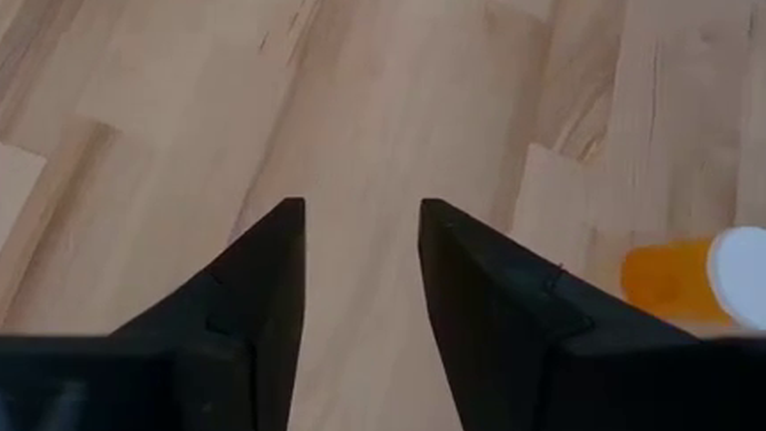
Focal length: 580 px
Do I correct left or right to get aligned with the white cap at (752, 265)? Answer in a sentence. To bring the tool in line with the white cap at (752, 265), nudge it right.
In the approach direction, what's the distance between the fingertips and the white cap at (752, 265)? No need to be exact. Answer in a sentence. Looking down the gripper's axis, the fingertips are behind the white cap at (752, 265) by 127 millimeters.
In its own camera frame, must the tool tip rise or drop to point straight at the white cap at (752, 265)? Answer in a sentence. From the wrist cam's viewpoint, getting the tool on the white cap at (752, 265) means going down.
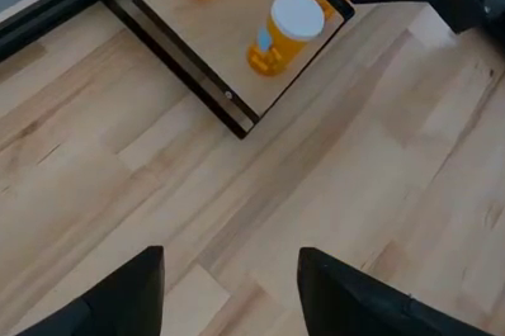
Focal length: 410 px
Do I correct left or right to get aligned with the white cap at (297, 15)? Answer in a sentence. To bring the tool in line with the white cap at (297, 15), nudge it right.
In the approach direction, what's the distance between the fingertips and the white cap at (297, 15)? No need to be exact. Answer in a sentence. Looking down the gripper's axis, the fingertips are behind the white cap at (297, 15) by 262 millimeters.
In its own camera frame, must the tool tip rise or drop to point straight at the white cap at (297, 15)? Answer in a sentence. From the wrist cam's viewpoint, getting the tool on the white cap at (297, 15) means going up.
